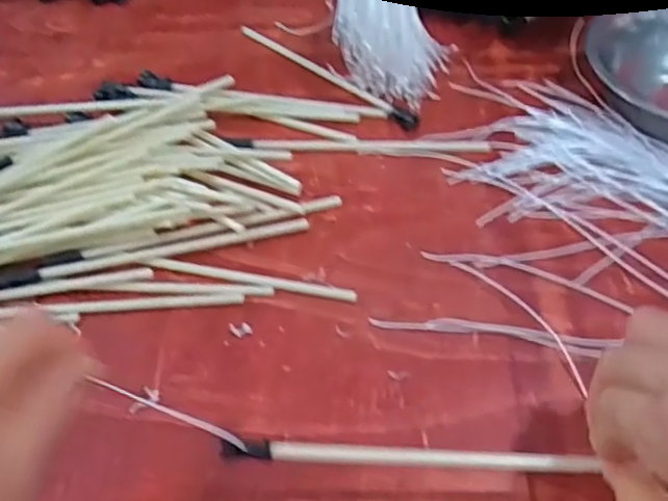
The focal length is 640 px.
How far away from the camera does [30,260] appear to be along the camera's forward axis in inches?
16.68

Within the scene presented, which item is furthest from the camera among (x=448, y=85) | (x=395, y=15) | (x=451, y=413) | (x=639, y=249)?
(x=448, y=85)

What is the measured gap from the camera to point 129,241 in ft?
1.394

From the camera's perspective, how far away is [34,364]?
10.22 inches

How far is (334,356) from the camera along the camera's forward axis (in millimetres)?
384

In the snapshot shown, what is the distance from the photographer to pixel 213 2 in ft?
2.047

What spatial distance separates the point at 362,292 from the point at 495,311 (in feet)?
0.275

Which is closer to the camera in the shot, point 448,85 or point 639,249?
point 639,249

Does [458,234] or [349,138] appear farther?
[349,138]

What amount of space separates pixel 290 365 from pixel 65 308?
0.150 m

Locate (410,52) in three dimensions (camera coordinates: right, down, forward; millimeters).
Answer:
(57, -147, 475)

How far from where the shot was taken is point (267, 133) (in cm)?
49.5

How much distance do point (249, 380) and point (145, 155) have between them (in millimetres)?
188

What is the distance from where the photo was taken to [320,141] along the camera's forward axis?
49.2 centimetres

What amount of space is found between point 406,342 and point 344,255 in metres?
0.078

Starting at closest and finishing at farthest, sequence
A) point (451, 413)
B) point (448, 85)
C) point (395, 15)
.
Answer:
point (451, 413) < point (395, 15) < point (448, 85)

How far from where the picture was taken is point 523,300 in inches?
15.68

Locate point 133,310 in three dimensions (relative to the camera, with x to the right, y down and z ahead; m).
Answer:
(-0.129, 0.039, 0.413)

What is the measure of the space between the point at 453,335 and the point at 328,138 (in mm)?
190

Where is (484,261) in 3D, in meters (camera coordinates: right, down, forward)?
(0.098, 0.007, 0.417)

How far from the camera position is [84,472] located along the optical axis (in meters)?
0.349

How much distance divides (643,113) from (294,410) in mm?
328

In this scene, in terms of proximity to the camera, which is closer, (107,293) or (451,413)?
(451,413)
